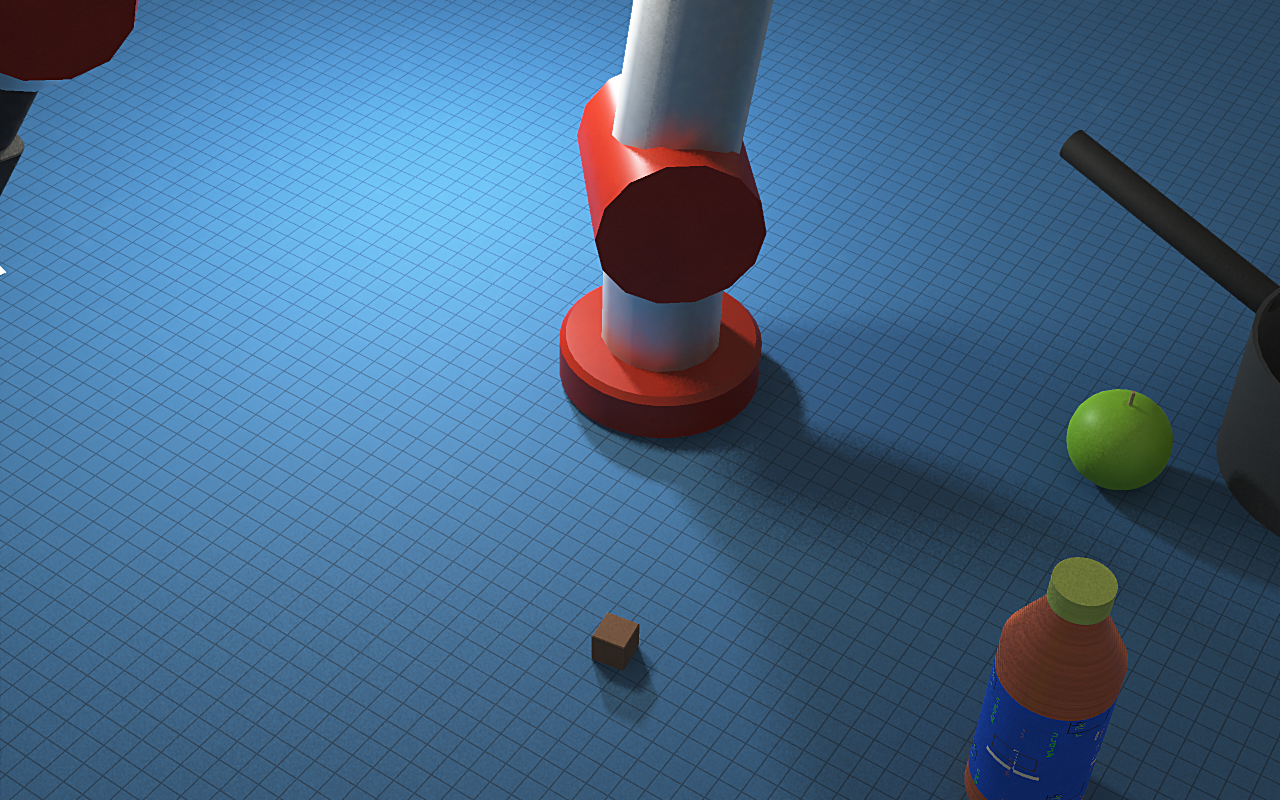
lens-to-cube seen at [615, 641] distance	94.0 centimetres.
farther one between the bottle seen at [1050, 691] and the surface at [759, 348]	The surface at [759, 348].
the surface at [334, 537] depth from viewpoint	101.7 centimetres.
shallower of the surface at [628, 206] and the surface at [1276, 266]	The surface at [628, 206].
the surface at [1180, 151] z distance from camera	134.7 centimetres.
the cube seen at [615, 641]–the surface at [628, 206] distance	24.2 centimetres.
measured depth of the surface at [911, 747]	91.8 centimetres.
